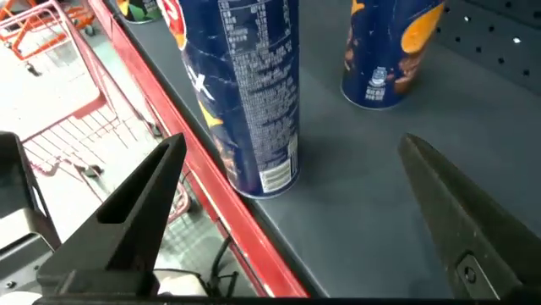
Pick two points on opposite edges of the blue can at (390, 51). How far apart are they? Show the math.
Physical size ~ 6.1 cm
Edge pixels: (348, 46), (421, 56)
Size in the image = sqrt((421 - 348)**2 + (56 - 46)**2) = 74 px
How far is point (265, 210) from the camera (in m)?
0.227
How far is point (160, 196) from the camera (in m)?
0.095
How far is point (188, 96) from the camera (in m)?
0.316
